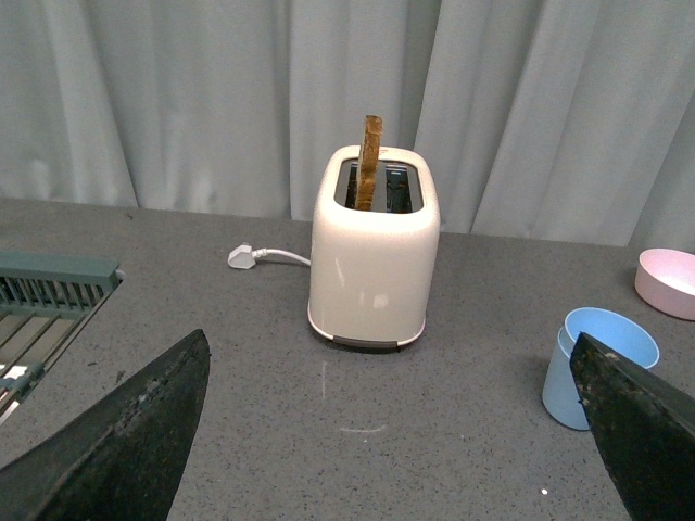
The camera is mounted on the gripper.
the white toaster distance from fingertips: 313 mm.
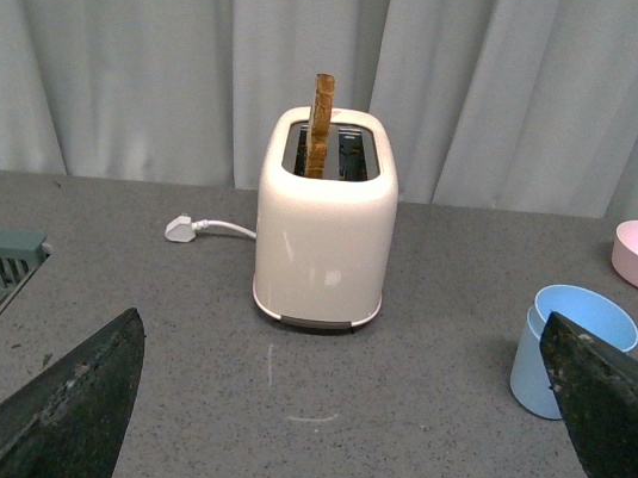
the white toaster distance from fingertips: 314 mm.
